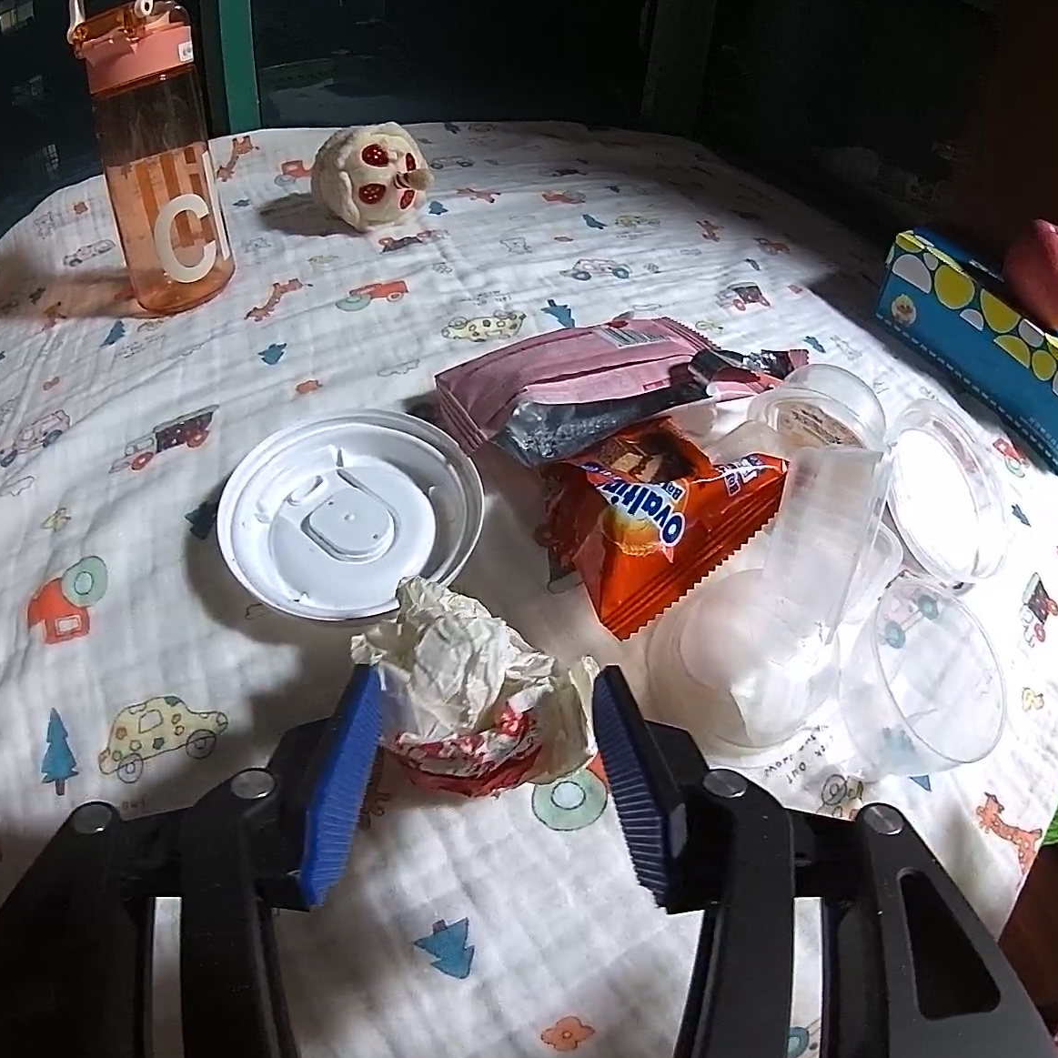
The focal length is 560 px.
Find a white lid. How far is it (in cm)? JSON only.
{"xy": [345, 505], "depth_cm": 20.8}
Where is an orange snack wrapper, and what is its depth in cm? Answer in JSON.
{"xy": [643, 513], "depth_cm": 15.1}
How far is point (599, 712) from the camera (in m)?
0.112
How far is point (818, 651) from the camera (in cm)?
15.9
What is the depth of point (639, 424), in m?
0.206
